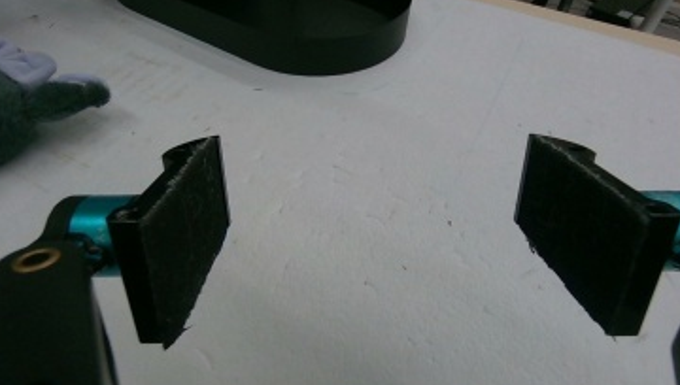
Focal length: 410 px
How far apart are the surface at (544, 129) and the surface at (214, 238) in real space, point to point (centimetres)? Roughly is fine. Answer in a sentence.
The 3D distance between the surface at (544, 129) and the surface at (214, 238) comes to 24 centimeters.
How far apart are the surface at (291, 217) and the surface at (446, 251) in real space, point to point (centimetres)? Roughly is fine. Answer in a sentence.
The 3D distance between the surface at (291, 217) and the surface at (446, 251) comes to 8 centimeters.
How far apart are the surface at (116, 297) and the surface at (308, 299) in real space, point to point (centimetres)? Roughly is fine. Answer in a sentence.
The 3D distance between the surface at (116, 297) and the surface at (308, 299) comes to 8 centimeters.
Which has the larger depth value, the surface at (544, 129) or the surface at (116, 297)? Answer in a sentence.
For the surface at (544, 129) versus the surface at (116, 297), the deeper object is the surface at (544, 129).
Is the distance from the camera to the surface at (214, 238) smaller than the distance from the camera to the surface at (308, 299)? True or false?
true
Estimate the camera's range to the surface at (446, 251). (in centimetres) Roughly is fine. Answer in a sentence.
The camera sees the surface at (446, 251) at a depth of 20 centimeters.
How far off is the surface at (291, 217) from whoever took this picture (centimetres)? Roughly is fine. Answer in a sentence.
Seen from the camera, the surface at (291, 217) lies at a depth of 21 centimeters.
Looking at this photo, what's the depth of the surface at (458, 185) (centimetres)? Roughly is fine. Answer in a sentence.
Relative to the camera, the surface at (458, 185) sits at a depth of 23 centimeters.
